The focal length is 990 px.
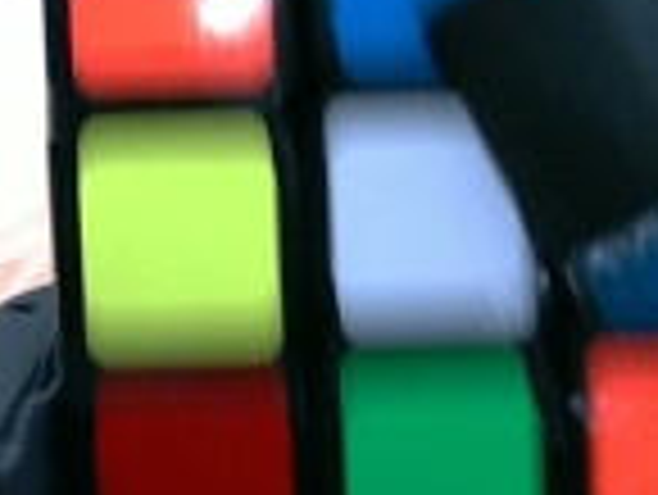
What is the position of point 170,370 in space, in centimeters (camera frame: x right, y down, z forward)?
(-1.2, 1.0, 7.6)

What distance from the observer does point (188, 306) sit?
2.89 inches

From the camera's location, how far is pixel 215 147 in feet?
0.24

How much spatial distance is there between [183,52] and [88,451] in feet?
0.11

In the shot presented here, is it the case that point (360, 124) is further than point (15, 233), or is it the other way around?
point (15, 233)

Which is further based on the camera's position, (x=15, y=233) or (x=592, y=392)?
(x=15, y=233)

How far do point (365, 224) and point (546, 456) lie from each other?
0.089 ft

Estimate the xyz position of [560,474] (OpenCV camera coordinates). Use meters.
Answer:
(0.021, 0.021, 0.089)

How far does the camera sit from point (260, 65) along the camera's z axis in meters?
0.07

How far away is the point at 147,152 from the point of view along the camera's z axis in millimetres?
73

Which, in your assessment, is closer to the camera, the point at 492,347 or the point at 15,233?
the point at 492,347

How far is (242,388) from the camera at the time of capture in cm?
8.8

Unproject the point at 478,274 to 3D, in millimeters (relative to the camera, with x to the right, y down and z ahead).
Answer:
(13, 2, 86)

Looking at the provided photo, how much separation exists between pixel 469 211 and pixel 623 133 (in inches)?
0.75

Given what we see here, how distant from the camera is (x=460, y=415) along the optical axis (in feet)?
0.29

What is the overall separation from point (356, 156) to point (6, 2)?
493 millimetres

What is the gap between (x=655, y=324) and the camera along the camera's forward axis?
0.09 meters

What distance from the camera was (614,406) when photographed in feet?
0.29

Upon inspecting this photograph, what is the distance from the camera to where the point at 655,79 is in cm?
6.6
